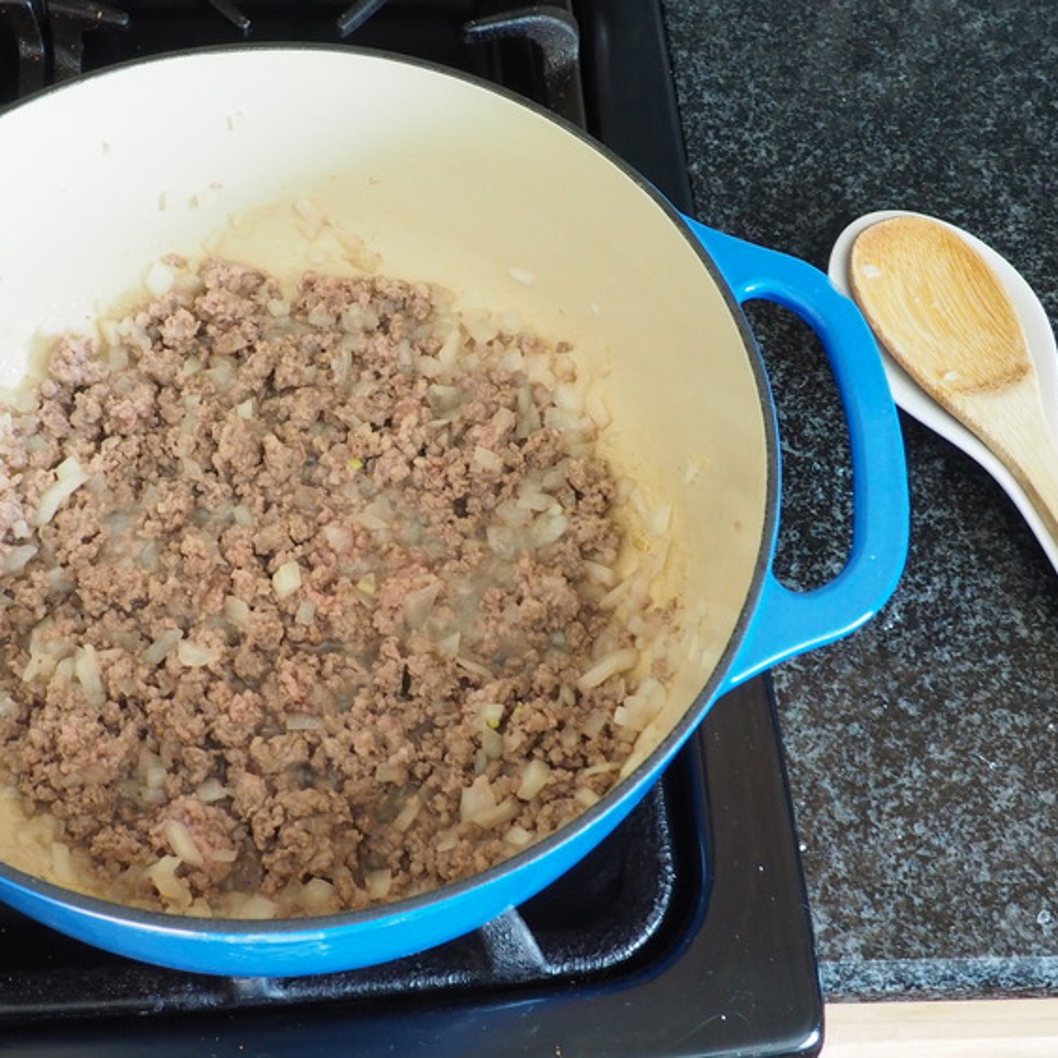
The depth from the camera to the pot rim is 15.7 inches.
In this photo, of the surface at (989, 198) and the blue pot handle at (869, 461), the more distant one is the surface at (989, 198).
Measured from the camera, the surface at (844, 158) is 23.8 inches away.
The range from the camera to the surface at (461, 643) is 21.2 inches.
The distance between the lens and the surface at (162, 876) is 19.3 inches.
